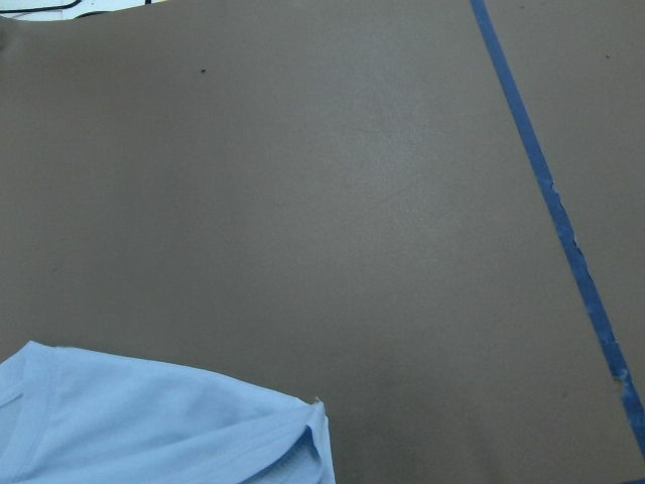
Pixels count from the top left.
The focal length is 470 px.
How far would I have to move to get from the spot at x=313, y=31 to the spot at x=236, y=44 in a straight line (centimeters)?

6.1 centimetres.

Give an estimate of the distance between the spot at x=421, y=85 and the spot at x=273, y=350. Answer in centimeters.

21.3 centimetres.

What depth would a depth sensor at the camera report for the spot at x=421, y=85 (centimeters)?

33.8 centimetres.

please estimate depth for the spot at x=273, y=350
Answer in centimeters.

27.9 centimetres.

